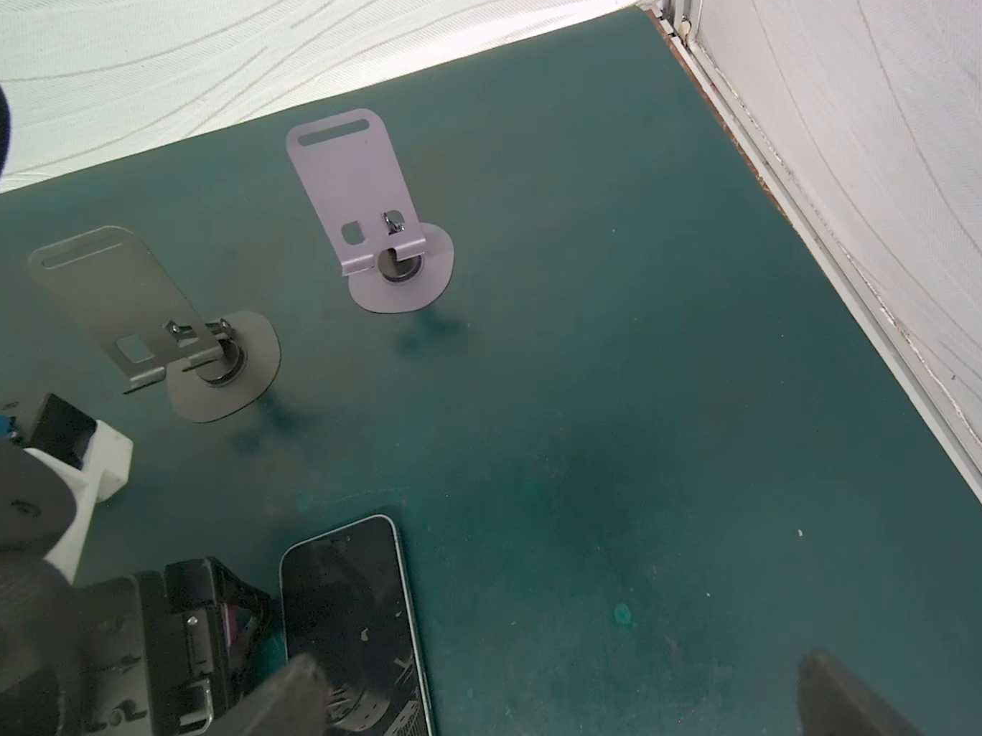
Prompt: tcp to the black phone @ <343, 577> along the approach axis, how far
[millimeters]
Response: 152 mm

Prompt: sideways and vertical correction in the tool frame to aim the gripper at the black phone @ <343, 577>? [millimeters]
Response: 124 mm to the left; 125 mm down

